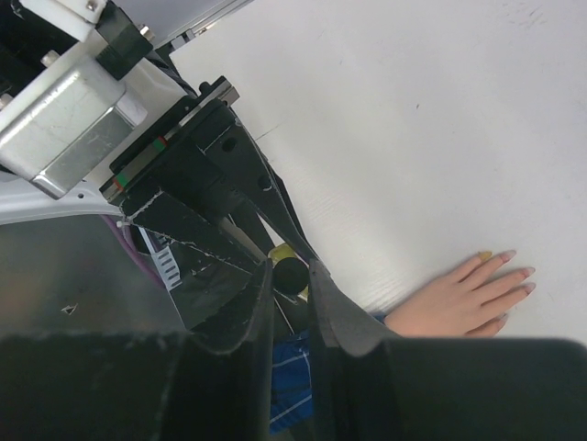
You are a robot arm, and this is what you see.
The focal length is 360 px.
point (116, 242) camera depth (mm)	535
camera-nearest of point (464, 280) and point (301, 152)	point (464, 280)
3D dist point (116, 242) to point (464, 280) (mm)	489
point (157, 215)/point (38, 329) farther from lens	point (38, 329)
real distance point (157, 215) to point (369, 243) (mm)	357
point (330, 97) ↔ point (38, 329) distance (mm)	555
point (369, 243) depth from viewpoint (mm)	481
